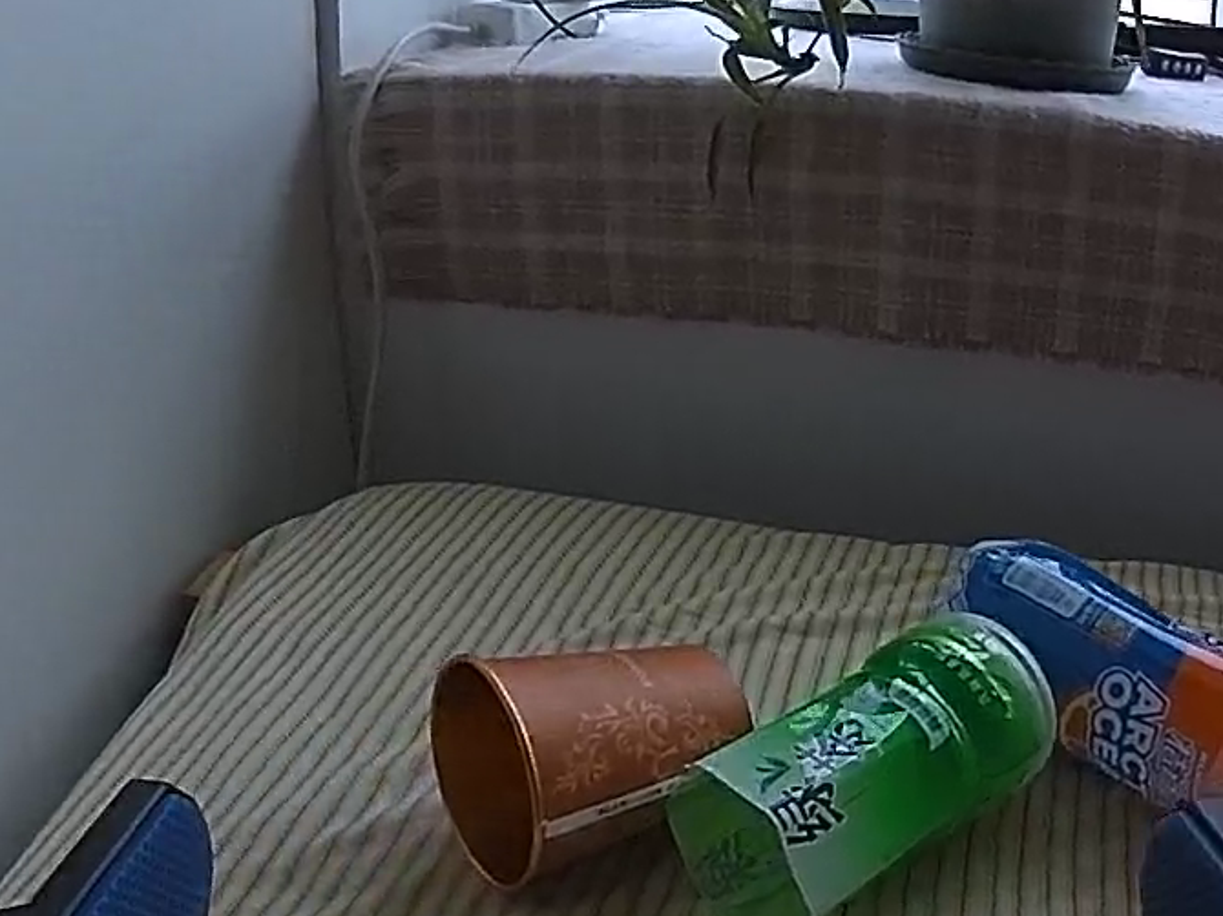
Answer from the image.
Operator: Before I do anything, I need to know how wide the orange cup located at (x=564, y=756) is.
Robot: 5.7cm
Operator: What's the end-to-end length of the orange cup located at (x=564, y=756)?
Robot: 10.1cm
